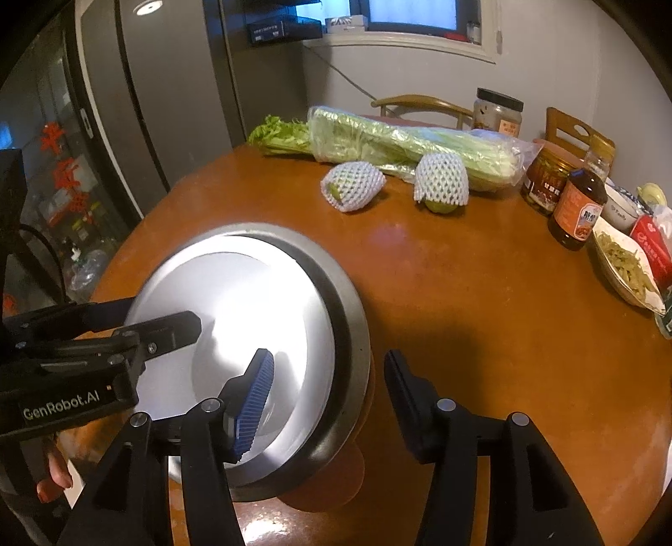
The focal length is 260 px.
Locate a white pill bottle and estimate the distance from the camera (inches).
I can't spot any white pill bottle.
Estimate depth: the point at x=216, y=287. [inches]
4.9 inches
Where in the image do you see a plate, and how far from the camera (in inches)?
x=235, y=303, 5.1 inches
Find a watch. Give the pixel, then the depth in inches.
I can't see the watch here.
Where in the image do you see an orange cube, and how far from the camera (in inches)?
I don't see any orange cube in this image.
